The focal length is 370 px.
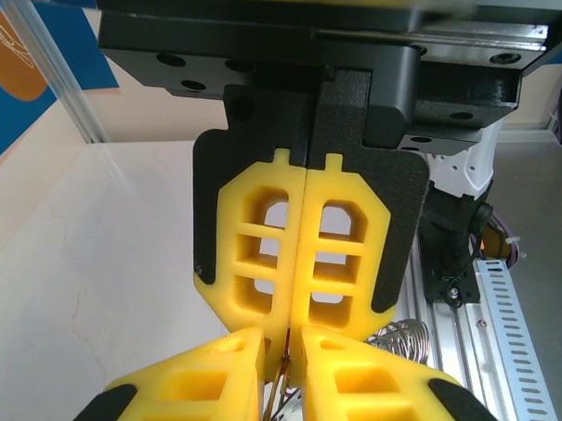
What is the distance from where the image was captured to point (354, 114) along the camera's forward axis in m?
0.075

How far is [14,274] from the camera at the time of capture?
64.1 cm

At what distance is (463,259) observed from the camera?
1.710 feet

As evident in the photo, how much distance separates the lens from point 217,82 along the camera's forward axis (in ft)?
0.304

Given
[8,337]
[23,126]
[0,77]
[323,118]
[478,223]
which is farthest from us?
[23,126]

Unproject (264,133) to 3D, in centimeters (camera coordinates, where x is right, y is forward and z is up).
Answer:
(-0.4, 8.0, 1.7)

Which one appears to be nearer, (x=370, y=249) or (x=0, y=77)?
(x=370, y=249)

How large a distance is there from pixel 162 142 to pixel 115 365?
1.726 ft

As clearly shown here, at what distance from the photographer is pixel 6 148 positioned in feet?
2.272

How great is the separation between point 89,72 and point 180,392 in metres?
0.895

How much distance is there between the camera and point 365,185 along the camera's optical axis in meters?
0.079

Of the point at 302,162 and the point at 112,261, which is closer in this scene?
the point at 302,162

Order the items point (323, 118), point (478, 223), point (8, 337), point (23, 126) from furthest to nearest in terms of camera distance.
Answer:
1. point (23, 126)
2. point (8, 337)
3. point (478, 223)
4. point (323, 118)

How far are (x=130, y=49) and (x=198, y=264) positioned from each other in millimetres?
52

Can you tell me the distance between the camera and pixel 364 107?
0.075 metres

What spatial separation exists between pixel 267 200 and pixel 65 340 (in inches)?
23.08

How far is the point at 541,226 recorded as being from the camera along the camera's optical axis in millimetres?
568

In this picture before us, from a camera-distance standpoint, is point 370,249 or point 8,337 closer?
point 370,249

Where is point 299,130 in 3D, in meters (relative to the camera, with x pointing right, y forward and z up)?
(0.004, 0.080, 0.017)

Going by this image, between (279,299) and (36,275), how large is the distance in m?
0.699

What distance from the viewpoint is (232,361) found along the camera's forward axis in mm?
72

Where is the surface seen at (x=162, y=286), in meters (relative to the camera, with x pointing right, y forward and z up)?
(-0.192, 0.585, -0.122)
